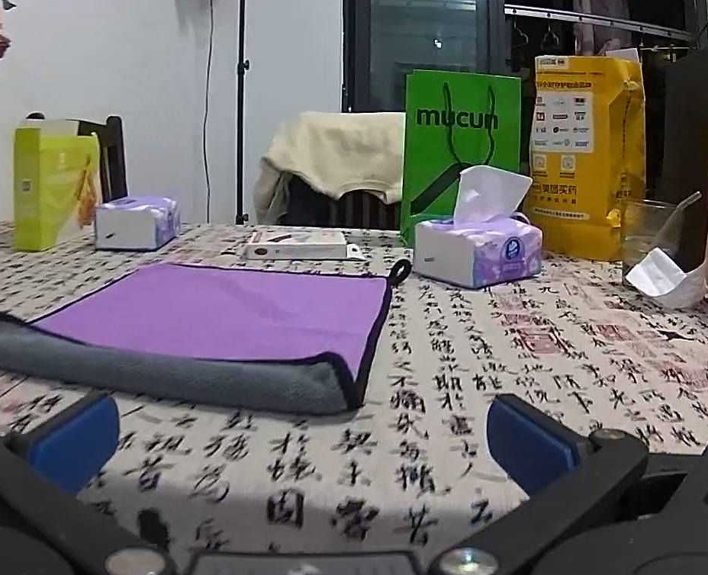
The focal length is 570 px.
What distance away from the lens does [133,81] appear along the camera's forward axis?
1.572m

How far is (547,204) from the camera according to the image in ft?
2.740

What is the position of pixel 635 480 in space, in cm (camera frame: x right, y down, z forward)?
(4.6, 3.1, 7.9)

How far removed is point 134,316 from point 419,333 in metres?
0.246

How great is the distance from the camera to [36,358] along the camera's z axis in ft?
1.117

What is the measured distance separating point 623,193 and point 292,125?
1.107m

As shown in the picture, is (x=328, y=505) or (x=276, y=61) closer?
(x=328, y=505)

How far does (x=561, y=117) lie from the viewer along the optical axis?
791 millimetres

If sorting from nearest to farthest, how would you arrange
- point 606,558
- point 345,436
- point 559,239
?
point 606,558, point 345,436, point 559,239

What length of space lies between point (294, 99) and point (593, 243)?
5.298ft

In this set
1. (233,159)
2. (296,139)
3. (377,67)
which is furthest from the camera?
(377,67)

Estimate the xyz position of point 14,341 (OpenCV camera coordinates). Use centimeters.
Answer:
(-23.8, 4.0, 34.7)

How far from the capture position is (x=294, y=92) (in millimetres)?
2136

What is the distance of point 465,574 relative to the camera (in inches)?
2.20

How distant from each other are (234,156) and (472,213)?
1.600 m

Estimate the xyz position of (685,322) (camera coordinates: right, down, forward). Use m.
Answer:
(0.335, 0.038, 0.502)

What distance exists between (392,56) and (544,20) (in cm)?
126.5

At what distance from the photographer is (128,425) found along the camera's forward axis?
29.5cm

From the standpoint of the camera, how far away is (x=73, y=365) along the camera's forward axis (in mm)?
338

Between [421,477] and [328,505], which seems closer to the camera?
[328,505]

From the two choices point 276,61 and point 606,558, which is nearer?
point 606,558

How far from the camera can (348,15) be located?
2.148m

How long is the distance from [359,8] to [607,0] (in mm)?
1879
